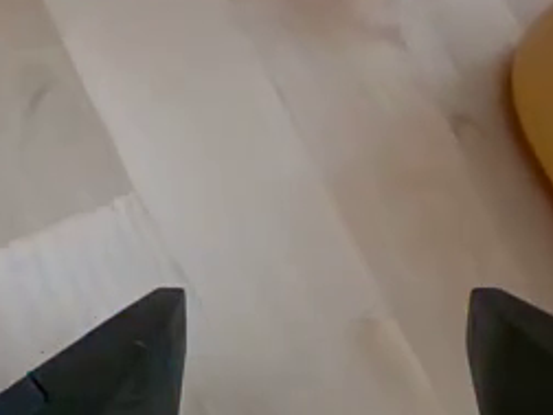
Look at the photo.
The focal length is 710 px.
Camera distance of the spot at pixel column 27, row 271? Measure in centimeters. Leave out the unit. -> 14.6
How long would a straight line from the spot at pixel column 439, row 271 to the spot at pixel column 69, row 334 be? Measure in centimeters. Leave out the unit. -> 9.6
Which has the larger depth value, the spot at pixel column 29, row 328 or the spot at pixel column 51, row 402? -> spot at pixel column 29, row 328
